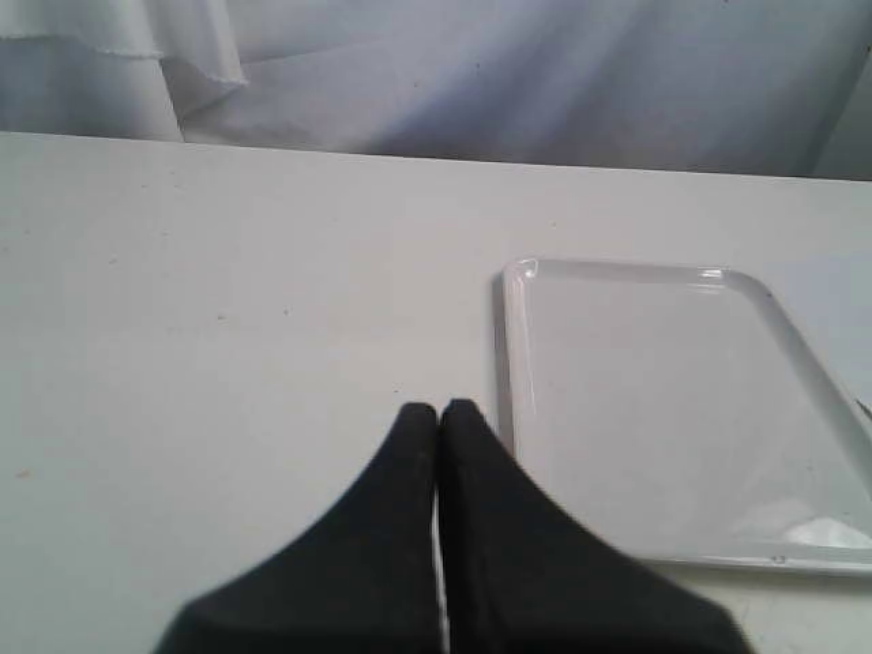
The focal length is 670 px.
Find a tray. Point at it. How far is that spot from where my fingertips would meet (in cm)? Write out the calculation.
Where the fingertips would meet: at (442, 475), depth: about 12.0 cm
Tray: at (519, 353), depth: about 42.5 cm
Forward = object depth - fingertip depth = 42.5 - 12.0 = 30.5 cm
Right of the fingertips: about 5.3 cm
Down from the fingertips: about 0.4 cm
Distance = sqrt(forward^2 + right^2 + down^2) = sqrt(30.5^2 + 5.3^2 + 0.4^2) = 31.0 cm
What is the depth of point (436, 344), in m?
0.433
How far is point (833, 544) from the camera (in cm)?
31.7
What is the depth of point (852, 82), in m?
0.796
